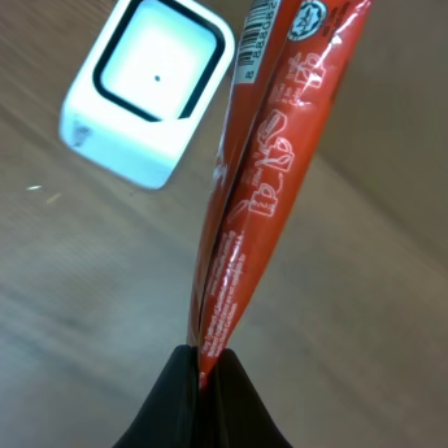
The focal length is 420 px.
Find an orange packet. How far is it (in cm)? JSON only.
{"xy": [326, 27], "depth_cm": 7.7}
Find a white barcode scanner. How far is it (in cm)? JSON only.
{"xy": [153, 69], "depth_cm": 29.4}
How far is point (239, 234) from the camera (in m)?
0.081
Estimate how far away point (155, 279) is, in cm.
33.3
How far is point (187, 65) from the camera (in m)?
0.296
